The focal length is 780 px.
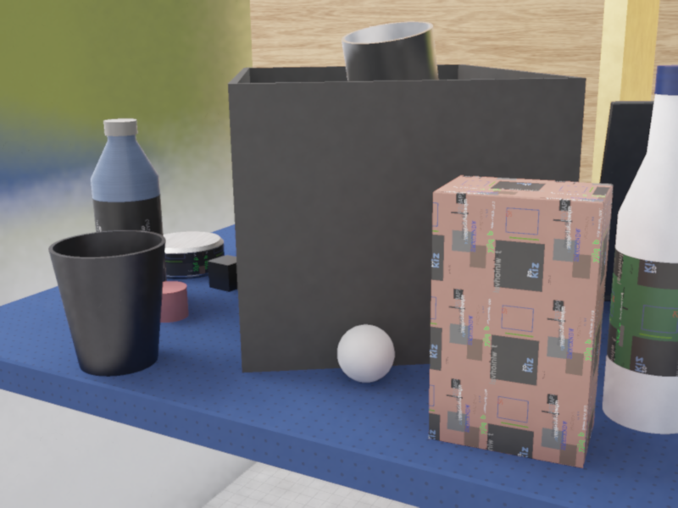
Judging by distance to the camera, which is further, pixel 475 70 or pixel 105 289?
pixel 475 70

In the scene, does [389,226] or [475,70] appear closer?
[389,226]

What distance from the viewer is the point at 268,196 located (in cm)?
57.1

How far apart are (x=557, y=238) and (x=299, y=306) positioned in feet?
0.742

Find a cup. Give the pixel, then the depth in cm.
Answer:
[112, 298], 57.8 cm

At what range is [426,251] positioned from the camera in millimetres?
593

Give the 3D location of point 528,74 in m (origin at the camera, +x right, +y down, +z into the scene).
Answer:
(0.165, -0.156, 0.678)

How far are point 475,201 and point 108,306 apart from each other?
0.954 feet

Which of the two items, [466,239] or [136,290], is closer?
[466,239]

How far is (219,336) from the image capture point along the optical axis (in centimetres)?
68.2

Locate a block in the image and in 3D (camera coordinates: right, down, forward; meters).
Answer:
[223, 273], at (-0.119, 0.021, 0.802)

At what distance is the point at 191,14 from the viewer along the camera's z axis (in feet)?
4.425

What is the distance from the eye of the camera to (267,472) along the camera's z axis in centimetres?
166.5

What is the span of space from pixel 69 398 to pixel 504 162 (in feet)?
1.253

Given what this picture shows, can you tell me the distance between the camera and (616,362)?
1.682 ft

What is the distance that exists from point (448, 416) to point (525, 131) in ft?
0.728

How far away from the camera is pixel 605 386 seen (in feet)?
1.743

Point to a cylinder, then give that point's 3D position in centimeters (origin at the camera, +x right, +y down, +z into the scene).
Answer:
[174, 301], at (-15.1, 4.4, 71.5)

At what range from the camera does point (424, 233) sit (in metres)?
0.589

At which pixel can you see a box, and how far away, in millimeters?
[517,314], 456 millimeters

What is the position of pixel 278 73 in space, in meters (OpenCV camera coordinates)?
(-0.071, -0.212, 0.912)
